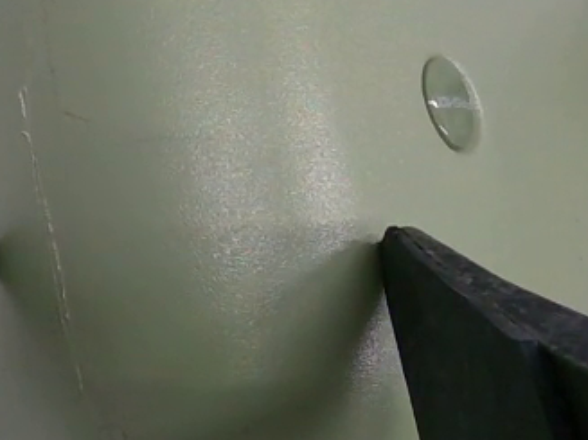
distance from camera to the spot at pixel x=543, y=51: 0.251 metres
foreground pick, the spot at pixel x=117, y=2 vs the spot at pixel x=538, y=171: the spot at pixel x=117, y=2
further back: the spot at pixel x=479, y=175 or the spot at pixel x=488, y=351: the spot at pixel x=479, y=175
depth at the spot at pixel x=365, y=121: 0.167 metres
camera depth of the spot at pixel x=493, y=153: 0.208 metres
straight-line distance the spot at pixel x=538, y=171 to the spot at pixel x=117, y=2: 0.142 metres
